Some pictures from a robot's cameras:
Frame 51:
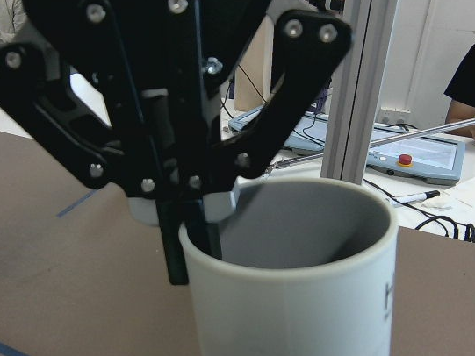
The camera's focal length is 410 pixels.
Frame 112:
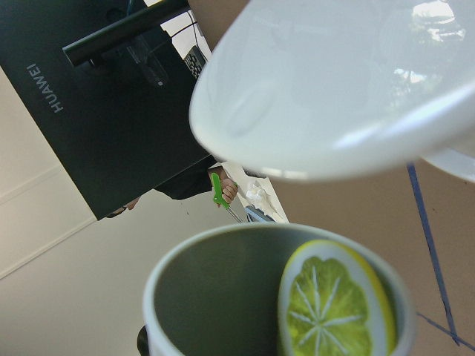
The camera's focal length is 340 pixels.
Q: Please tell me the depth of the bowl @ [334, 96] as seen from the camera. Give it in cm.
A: Close to 9 cm.
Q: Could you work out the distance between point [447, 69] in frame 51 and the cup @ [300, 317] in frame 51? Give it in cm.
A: 241 cm or so.
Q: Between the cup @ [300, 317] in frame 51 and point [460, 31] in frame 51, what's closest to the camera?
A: The cup @ [300, 317] in frame 51 is closer.
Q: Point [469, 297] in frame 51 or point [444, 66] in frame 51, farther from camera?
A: Point [444, 66] in frame 51, I'd say.
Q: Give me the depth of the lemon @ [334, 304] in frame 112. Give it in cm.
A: Roughly 13 cm from the viewpoint.
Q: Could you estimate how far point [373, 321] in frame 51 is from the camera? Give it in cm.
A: Close to 16 cm.
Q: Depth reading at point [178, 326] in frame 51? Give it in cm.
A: Maybe 46 cm.
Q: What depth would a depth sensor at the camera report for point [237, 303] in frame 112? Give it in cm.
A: It's about 15 cm away.
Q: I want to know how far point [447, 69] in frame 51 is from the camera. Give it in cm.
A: Approximately 218 cm.
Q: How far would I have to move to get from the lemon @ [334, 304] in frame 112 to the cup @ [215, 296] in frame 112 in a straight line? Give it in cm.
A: The distance is about 5 cm.
